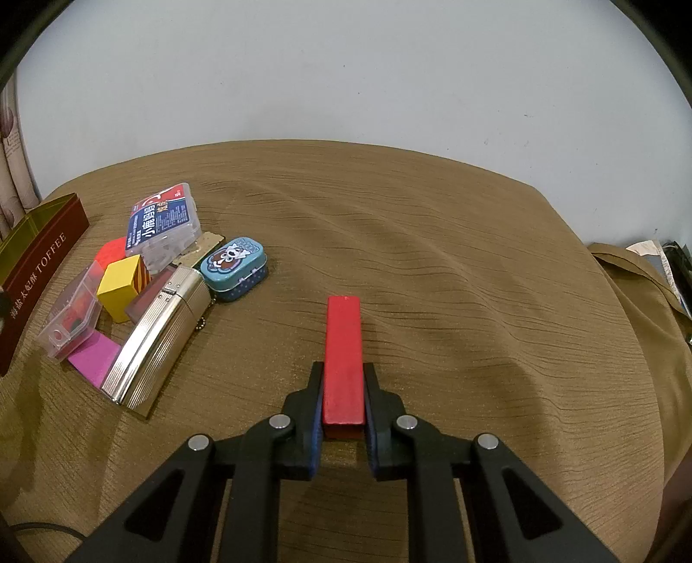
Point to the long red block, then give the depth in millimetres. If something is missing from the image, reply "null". (343, 354), 109 mm
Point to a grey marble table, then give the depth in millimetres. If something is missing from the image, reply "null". null
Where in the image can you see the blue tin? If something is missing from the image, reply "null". (235, 266)
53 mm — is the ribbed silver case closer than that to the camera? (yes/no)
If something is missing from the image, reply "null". No.
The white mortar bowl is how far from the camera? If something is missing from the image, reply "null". null
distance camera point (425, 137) It's about 358 mm away.
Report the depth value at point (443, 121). Maybe 334 mm.
